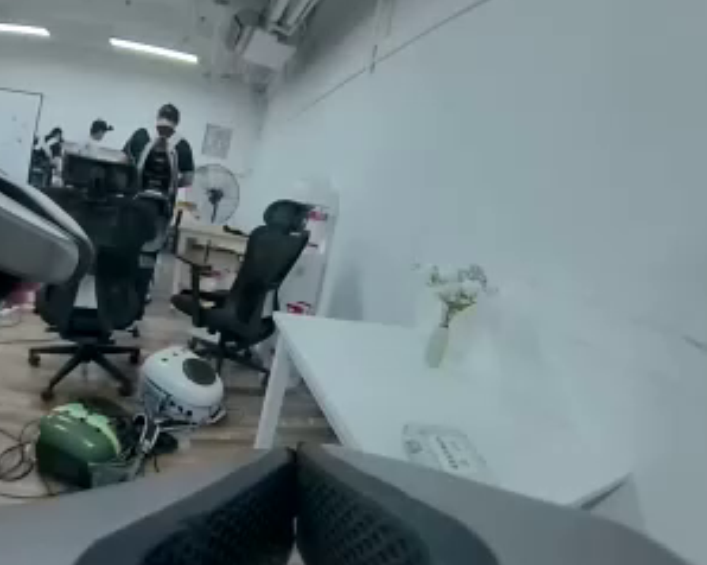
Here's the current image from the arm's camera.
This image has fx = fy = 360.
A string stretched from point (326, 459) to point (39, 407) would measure 218.8 cm.
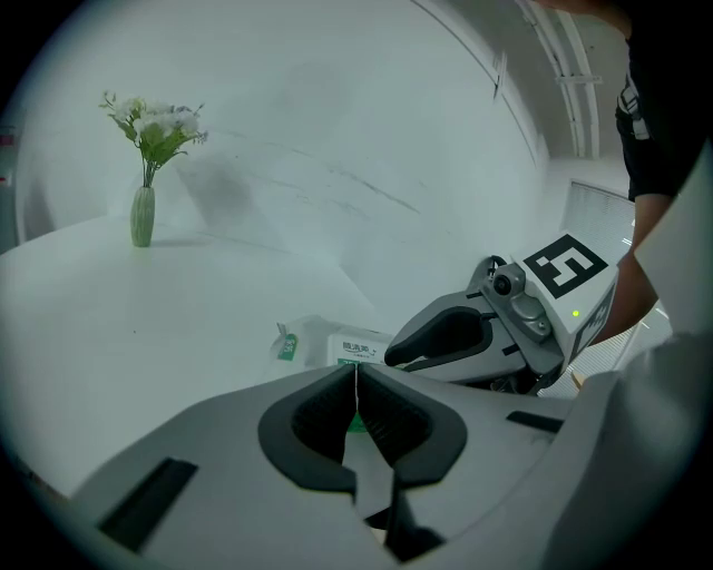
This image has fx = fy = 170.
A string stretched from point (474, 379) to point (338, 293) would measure 37.1 cm.
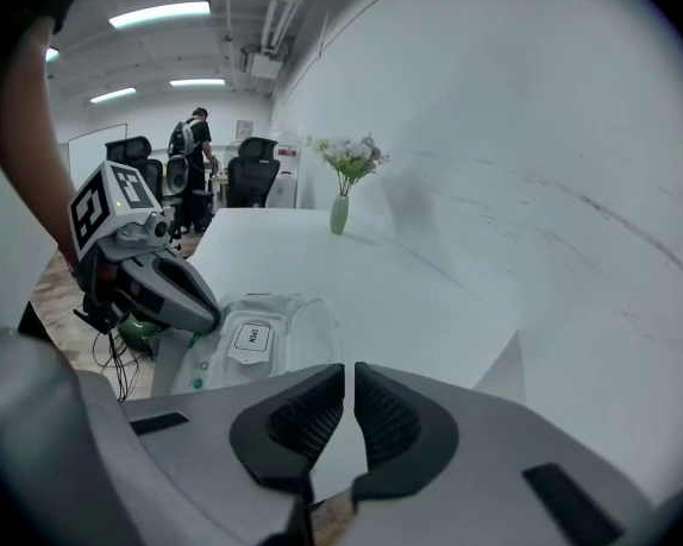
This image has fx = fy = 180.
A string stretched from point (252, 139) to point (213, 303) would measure 161.4 cm.
